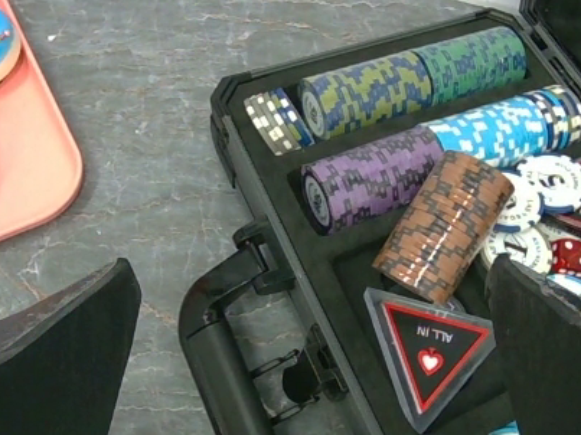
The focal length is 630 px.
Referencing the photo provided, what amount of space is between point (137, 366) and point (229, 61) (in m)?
0.210

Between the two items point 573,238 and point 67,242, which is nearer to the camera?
point 573,238

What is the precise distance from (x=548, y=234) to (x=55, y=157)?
0.924 feet

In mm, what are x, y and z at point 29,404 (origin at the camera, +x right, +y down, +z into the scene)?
(-39, 28, 96)

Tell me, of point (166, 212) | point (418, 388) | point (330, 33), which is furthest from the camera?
point (330, 33)

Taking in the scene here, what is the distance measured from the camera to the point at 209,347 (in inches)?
12.11

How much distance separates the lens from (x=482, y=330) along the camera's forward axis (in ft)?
0.972

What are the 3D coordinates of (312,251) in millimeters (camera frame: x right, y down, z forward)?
(11, 16, 305)

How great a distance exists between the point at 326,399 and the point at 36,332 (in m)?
0.243

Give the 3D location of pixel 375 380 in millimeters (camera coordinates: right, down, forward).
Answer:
(38, 73, 280)

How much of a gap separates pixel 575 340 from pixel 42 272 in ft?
0.989

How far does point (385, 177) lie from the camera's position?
31.1 cm

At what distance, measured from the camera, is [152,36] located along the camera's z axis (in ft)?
1.389

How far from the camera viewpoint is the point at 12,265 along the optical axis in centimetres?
34.1

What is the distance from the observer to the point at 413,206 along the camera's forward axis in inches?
11.70

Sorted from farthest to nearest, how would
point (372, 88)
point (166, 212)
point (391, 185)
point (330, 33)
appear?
1. point (330, 33)
2. point (166, 212)
3. point (372, 88)
4. point (391, 185)

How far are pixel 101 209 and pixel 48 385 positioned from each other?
27.1 centimetres

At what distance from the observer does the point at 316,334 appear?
0.287 metres

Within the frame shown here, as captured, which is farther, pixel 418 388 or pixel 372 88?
pixel 372 88

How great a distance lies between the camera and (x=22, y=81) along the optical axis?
0.390 metres

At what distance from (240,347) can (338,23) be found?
24.8cm

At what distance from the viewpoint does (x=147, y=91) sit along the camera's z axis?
0.402 m

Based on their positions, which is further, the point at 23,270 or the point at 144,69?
the point at 144,69
